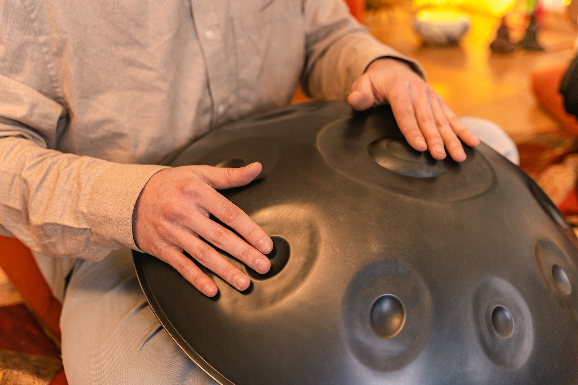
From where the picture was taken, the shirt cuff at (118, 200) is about 77.8 cm away.
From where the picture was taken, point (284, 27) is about 106.0 cm away.
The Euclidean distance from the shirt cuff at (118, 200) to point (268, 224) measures 19.2 cm.
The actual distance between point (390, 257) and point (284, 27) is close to 51.6 cm.
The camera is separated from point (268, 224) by 75.1 cm.
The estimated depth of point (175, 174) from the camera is 77.3 cm.
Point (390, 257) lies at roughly 70.4 cm from the camera.
